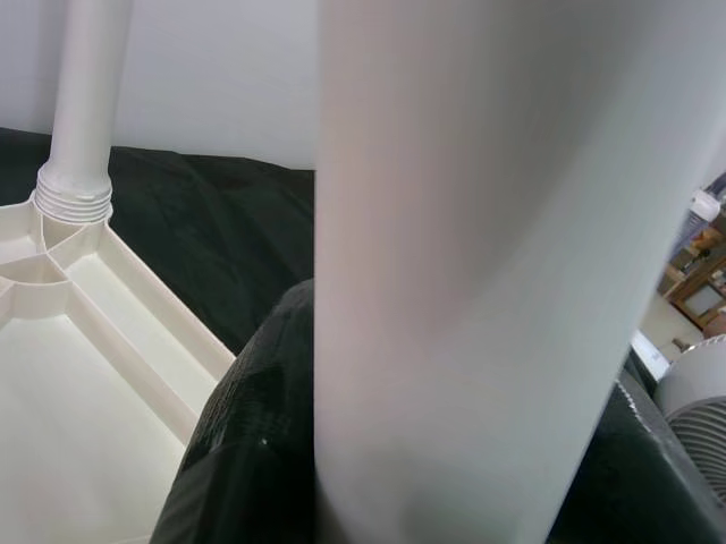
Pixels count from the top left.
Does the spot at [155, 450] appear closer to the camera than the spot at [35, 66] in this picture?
Yes

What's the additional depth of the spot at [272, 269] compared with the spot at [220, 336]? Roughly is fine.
11 centimeters

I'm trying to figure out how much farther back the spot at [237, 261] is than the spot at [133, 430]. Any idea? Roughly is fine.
18 centimeters

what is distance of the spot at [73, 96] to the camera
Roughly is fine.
32 centimeters

